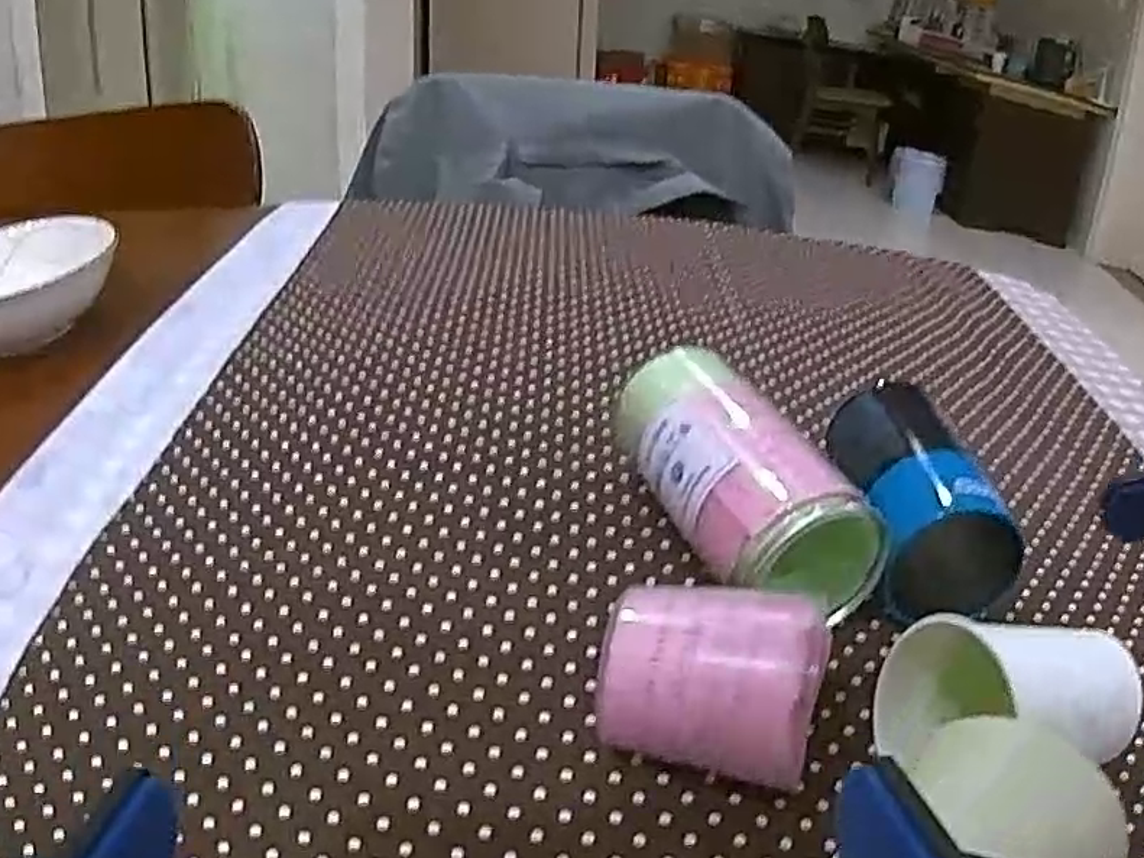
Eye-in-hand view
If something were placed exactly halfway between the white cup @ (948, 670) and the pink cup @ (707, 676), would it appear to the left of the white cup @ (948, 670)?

yes

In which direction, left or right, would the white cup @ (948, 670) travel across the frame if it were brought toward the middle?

left

